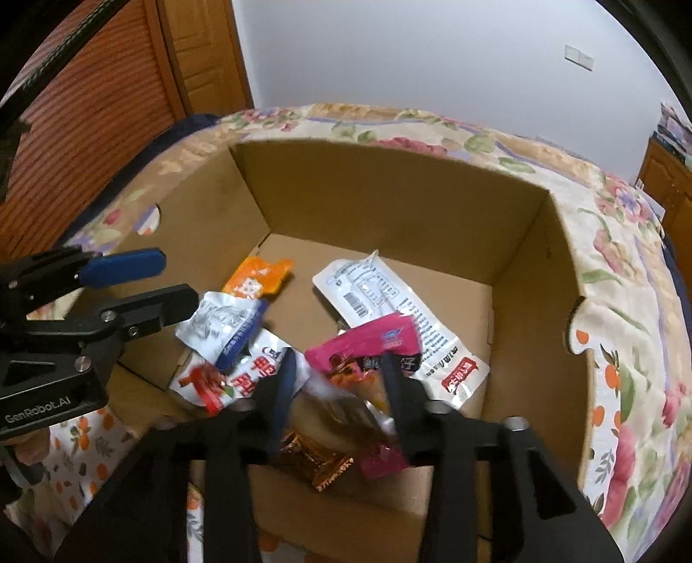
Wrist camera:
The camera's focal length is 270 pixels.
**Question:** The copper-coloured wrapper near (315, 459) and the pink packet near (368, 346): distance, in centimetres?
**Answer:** I get 9.3 centimetres.

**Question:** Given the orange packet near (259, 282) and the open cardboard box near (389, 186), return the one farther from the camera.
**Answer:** The farther one is the orange packet.

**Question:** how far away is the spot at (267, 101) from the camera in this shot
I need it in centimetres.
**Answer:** The camera is 147.6 centimetres from the spot at (267, 101).

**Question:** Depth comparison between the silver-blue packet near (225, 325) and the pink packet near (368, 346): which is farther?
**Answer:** The silver-blue packet, by depth.

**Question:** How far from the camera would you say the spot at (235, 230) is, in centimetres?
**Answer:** About 26.7 centimetres from the camera.

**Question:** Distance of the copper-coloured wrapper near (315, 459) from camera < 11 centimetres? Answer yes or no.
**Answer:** no

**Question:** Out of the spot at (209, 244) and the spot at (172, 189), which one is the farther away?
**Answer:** The farther one is the spot at (209, 244).

